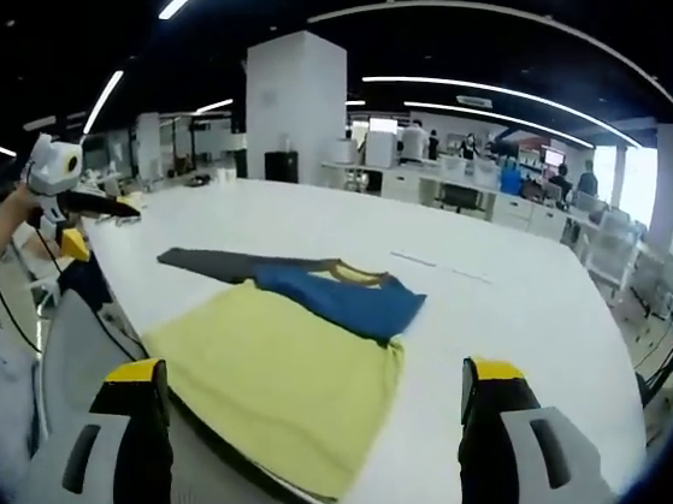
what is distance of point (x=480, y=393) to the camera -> Around 6.8 cm
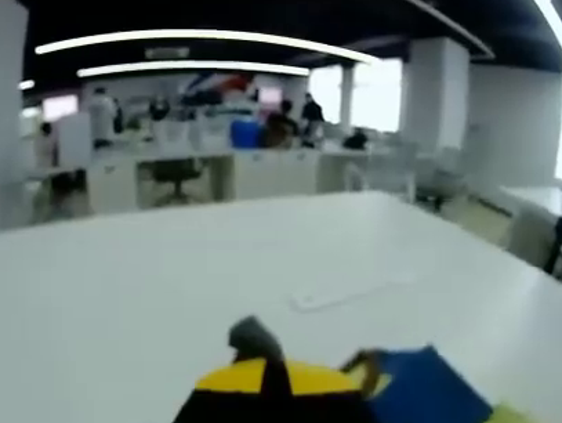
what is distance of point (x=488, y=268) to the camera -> Around 62.4 cm
